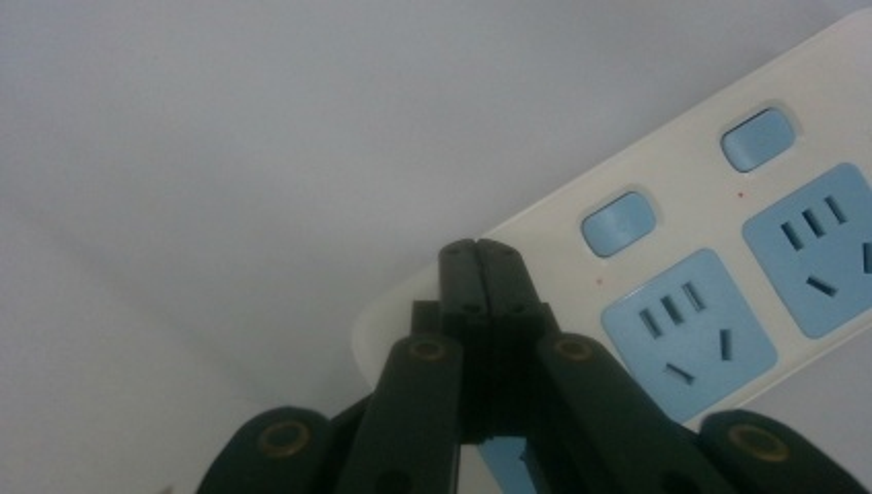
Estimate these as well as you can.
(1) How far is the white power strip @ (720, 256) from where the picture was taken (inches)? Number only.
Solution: 4.4
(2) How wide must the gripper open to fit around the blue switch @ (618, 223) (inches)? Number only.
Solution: 0.4
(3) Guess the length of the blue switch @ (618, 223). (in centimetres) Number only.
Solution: 2.0
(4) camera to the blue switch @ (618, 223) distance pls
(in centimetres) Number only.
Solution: 11.3
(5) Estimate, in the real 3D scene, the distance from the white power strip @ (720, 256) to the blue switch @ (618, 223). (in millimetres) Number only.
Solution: 27
